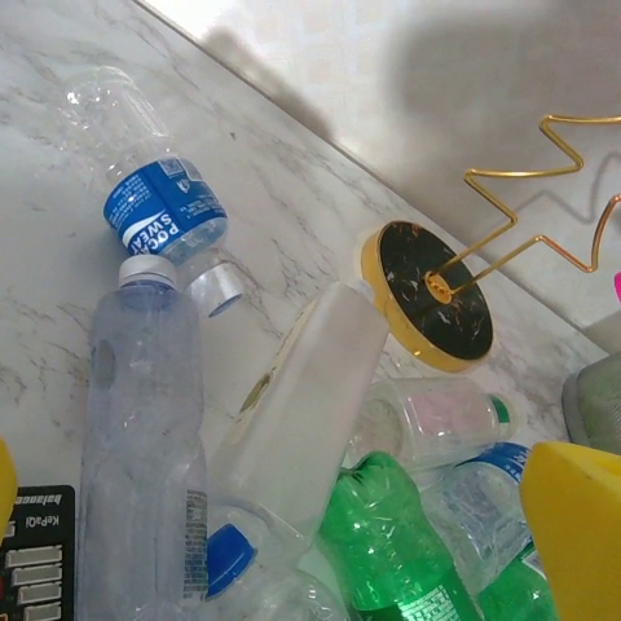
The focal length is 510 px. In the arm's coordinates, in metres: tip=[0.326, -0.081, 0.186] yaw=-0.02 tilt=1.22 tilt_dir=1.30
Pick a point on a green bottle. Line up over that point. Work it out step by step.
Green bottle: pixel (400, 544)
Going straight down, the gripper lands at: (49, 570)
Offset right in the image: about 0.165 m
Offset up in the image: about 0.024 m
Image right, in the arm's axes = (cos(yaw), sin(yaw)) = (cos(-0.02), sin(-0.02)) = (1.000, -0.020)
Image up, in the arm's axes = (-sin(yaw), cos(yaw)) = (0.020, 1.000)
Move = offset right * image right + offset up * image up = 0.165 * (1.000, -0.020) + 0.024 * (0.020, 1.000) = (0.165, 0.021) m
New position = tip + move = (0.326, -0.081) + (0.165, 0.021) = (0.491, -0.060) m
Distance to move = sqrt(0.165^2 + 0.021^2) = 0.166 m
Lined up to begin with (within 0.02 m)? 0.166 >= 0.02, so no
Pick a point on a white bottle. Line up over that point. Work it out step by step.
White bottle: pixel (309, 401)
Going straight down, the gripper lands at: (49, 570)
Offset right in the image: about 0.108 m
Offset up in the image: about 0.090 m
Image right, in the arm's axes = (cos(yaw), sin(yaw)) = (cos(-0.02), sin(-0.02)) = (1.000, -0.020)
Image up, in the arm's axes = (-sin(yaw), cos(yaw)) = (0.020, 1.000)
Move = offset right * image right + offset up * image up = 0.108 * (1.000, -0.020) + 0.090 * (0.020, 1.000) = (0.110, 0.088) m
New position = tip + move = (0.326, -0.081) + (0.110, 0.088) = (0.436, 0.007) m
Distance to move = sqrt(0.110^2 + 0.088^2) = 0.141 m
Lined up to begin with (within 0.02 m)? 0.141 >= 0.02, so no
